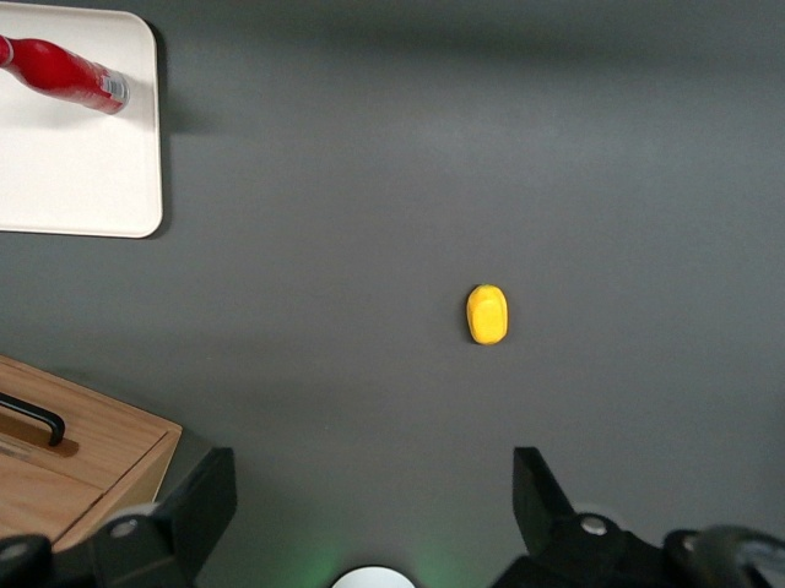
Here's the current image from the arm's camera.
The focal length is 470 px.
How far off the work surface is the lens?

63 cm.

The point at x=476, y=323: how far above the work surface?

4 cm.

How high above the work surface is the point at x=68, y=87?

11 cm.

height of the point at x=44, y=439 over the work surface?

13 cm.

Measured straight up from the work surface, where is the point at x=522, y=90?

0 cm.

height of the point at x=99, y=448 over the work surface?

11 cm.

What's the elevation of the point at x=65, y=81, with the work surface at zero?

12 cm.

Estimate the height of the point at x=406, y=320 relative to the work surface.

0 cm.

